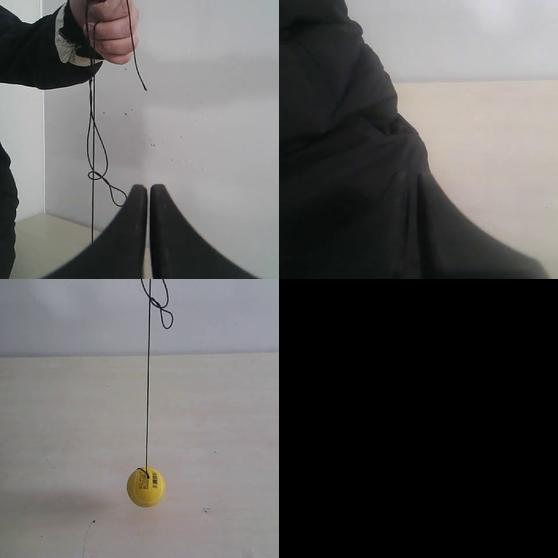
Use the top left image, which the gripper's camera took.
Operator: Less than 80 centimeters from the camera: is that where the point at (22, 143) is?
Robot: no
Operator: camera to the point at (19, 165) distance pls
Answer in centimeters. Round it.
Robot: ~104 centimeters
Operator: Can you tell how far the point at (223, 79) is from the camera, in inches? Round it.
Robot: ~28 inches
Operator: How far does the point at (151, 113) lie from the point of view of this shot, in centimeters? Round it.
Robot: ~83 centimeters
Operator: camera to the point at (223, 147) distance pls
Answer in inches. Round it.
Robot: ~29 inches
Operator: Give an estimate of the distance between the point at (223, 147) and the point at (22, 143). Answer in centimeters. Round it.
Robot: ~70 centimeters
